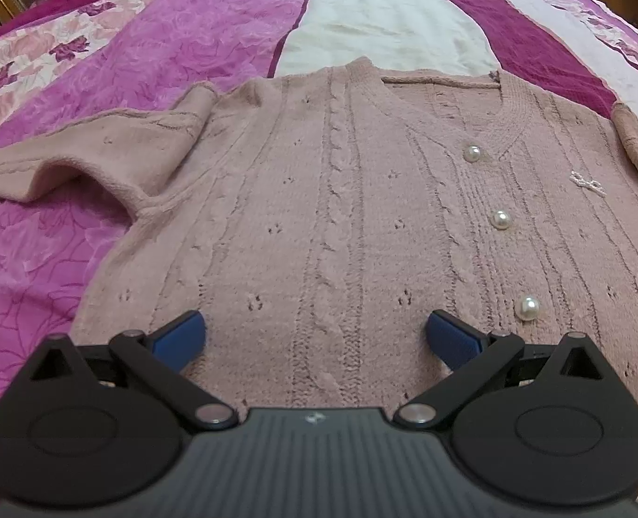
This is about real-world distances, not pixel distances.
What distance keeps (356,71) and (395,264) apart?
0.23 meters

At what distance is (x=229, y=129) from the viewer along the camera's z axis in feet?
0.88

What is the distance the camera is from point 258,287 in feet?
0.56

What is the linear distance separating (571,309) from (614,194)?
0.483 feet

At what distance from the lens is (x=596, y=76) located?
1.123 feet

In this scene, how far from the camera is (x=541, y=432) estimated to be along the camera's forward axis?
49 mm

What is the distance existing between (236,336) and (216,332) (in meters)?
0.01

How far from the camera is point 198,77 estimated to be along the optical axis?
349mm

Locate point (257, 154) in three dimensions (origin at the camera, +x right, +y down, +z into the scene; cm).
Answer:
(-4.6, -7.7, 24.7)

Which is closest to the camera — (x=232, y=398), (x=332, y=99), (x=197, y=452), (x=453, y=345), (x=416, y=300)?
(x=197, y=452)

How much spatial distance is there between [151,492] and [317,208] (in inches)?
7.15

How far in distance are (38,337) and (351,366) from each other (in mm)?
176

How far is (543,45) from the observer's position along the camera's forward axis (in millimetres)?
396

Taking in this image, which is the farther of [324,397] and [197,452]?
[324,397]

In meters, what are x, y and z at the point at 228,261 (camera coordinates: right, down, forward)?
(-0.048, 0.001, 0.181)

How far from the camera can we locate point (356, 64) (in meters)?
0.32

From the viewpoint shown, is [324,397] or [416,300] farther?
[416,300]

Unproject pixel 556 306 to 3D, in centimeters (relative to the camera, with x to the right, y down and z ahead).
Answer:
(12.8, 2.9, 15.6)

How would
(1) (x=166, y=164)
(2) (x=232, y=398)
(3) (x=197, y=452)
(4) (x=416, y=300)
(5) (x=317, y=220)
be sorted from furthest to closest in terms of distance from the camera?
1. (1) (x=166, y=164)
2. (5) (x=317, y=220)
3. (4) (x=416, y=300)
4. (2) (x=232, y=398)
5. (3) (x=197, y=452)

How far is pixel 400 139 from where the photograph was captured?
25.0 centimetres

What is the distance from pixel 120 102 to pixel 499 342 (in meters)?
0.39

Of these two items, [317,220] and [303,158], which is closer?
[317,220]

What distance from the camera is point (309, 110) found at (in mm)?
279
